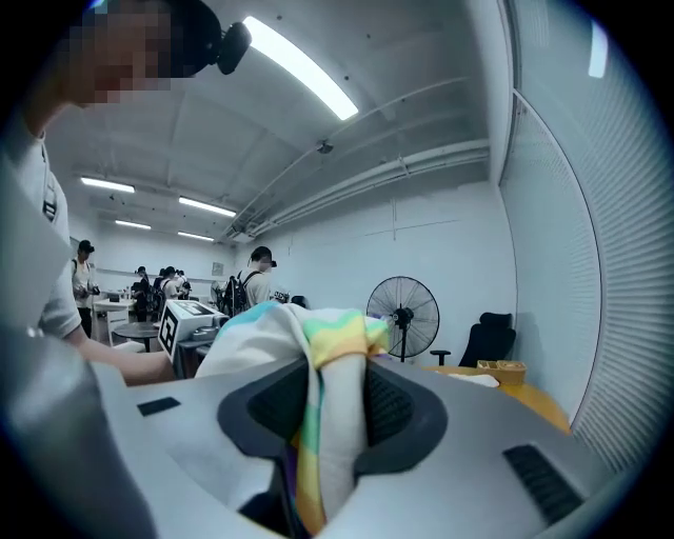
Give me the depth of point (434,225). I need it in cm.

Its depth is about 173.1 cm.

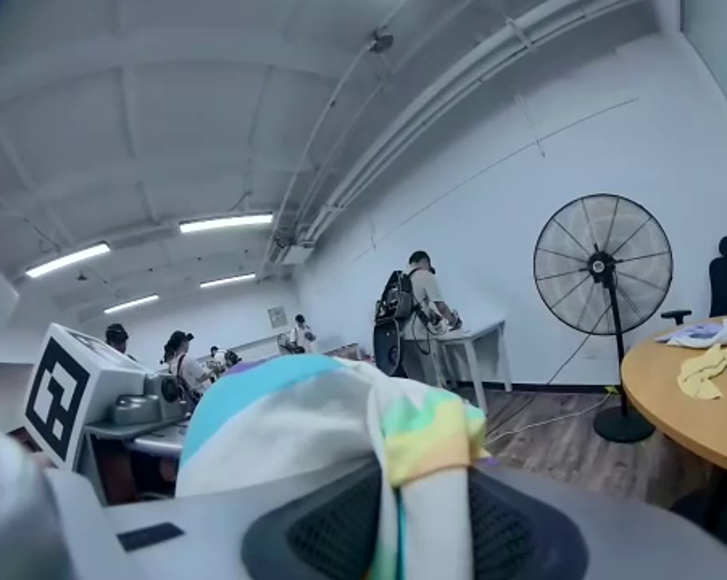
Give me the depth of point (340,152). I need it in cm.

Its depth is about 332.1 cm.

